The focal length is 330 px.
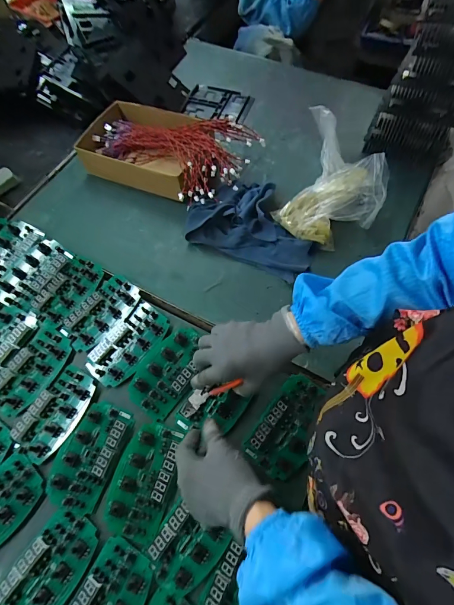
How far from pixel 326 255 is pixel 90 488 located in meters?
0.554

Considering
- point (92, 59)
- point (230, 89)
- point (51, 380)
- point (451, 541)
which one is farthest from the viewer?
point (230, 89)

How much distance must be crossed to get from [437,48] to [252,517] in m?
0.732

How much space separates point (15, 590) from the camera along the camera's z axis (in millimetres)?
431

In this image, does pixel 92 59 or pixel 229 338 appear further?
pixel 92 59

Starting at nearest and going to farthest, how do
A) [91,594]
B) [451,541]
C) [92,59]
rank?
[451,541] < [91,594] < [92,59]

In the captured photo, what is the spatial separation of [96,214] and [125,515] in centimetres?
54.4

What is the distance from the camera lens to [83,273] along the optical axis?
2.004 ft

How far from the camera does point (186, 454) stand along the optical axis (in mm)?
420

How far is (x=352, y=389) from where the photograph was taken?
0.330m

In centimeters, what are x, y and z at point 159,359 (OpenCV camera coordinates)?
(-11.0, 9.3, 54.8)

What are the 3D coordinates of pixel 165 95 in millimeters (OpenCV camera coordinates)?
(-142, -476, 768)

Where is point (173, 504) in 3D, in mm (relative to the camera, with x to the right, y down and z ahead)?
(-73, 277, 458)

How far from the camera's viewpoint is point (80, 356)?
0.556 m

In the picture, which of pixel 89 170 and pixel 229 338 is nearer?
pixel 229 338

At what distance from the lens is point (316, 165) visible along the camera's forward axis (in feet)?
2.435

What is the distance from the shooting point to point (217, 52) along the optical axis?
2.756ft

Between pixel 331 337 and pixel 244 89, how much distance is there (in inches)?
27.65

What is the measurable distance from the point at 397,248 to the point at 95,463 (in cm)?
49.1

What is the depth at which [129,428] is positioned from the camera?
512mm

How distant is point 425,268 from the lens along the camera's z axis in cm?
34.2

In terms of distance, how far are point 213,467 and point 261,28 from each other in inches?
39.51
